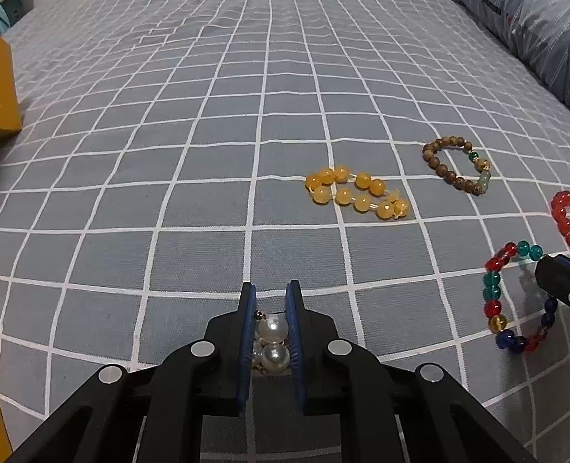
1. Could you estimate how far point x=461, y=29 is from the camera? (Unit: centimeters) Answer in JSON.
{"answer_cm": 47.9}
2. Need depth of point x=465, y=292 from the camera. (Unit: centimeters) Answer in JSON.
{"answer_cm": 13.7}
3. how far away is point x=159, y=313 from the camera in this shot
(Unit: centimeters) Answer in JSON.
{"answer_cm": 12.4}
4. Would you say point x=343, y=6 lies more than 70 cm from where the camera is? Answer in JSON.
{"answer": false}
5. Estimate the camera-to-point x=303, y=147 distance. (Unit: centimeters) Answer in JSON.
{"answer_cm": 19.8}
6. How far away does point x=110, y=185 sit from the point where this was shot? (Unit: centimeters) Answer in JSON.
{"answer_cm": 17.0}
